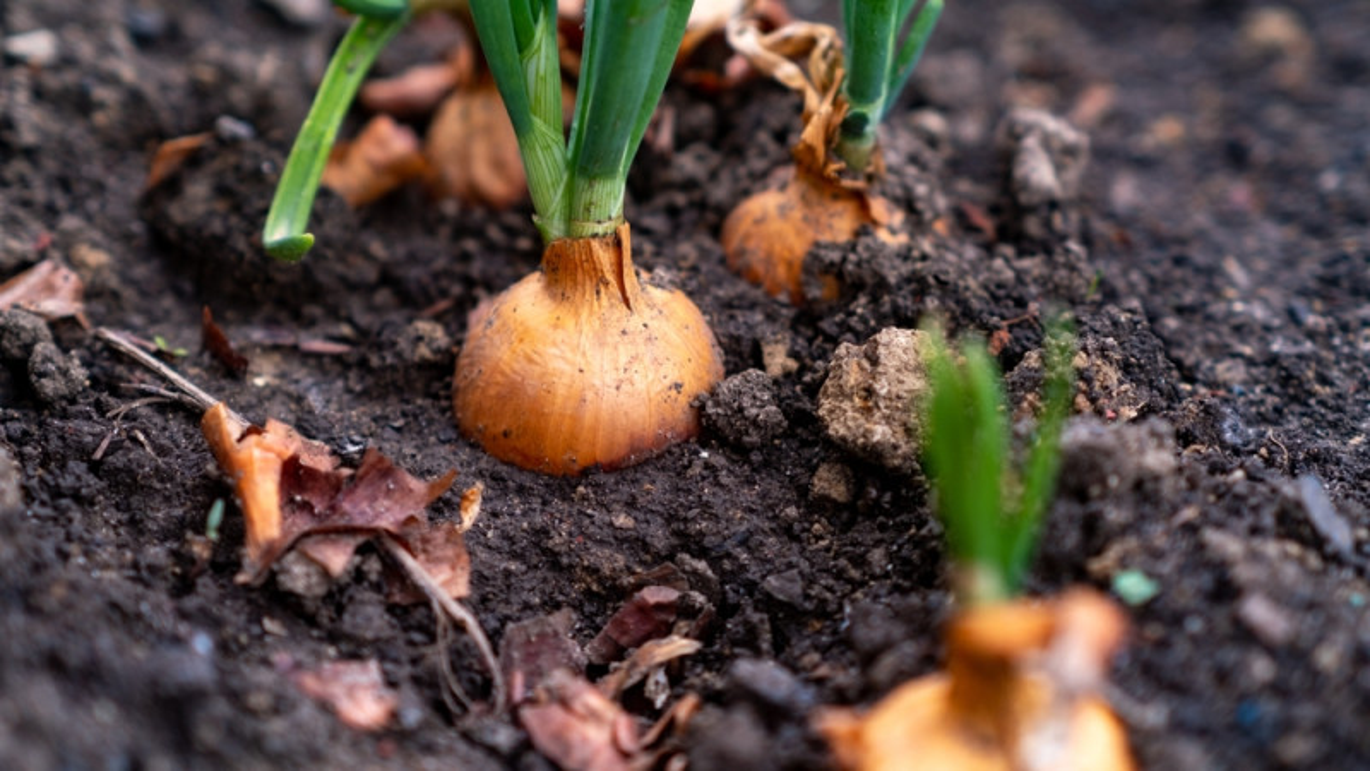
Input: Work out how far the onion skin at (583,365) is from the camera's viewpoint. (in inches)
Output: 13.4 inches from the camera.
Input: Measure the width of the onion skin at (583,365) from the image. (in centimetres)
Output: I'd say 5.8 centimetres.
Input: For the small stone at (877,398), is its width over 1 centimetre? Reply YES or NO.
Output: YES
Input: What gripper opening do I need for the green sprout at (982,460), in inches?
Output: I'd say 0.9 inches.
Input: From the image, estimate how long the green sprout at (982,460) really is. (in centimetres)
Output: I'd put the green sprout at (982,460) at 4.3 centimetres.
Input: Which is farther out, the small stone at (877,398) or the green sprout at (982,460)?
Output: The small stone is deeper.
